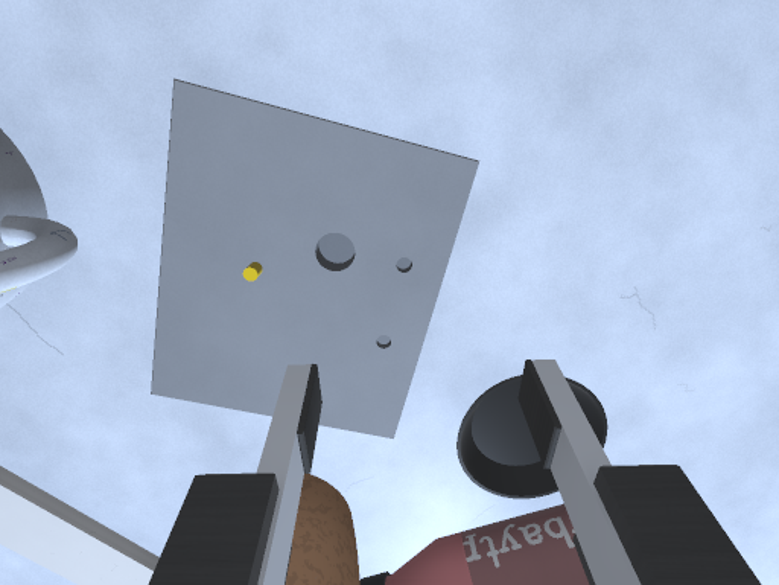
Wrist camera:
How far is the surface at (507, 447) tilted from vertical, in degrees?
90 degrees
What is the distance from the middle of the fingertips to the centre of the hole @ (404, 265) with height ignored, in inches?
1 inch
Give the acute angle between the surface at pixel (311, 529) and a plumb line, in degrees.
5 degrees
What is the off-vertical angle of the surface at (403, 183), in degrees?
90 degrees
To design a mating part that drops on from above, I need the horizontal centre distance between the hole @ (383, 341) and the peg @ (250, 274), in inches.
2 inches
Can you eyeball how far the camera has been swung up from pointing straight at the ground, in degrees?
20 degrees
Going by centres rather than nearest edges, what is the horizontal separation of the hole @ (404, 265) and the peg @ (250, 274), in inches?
2 inches
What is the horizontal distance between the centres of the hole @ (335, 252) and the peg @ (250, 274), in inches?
1 inch
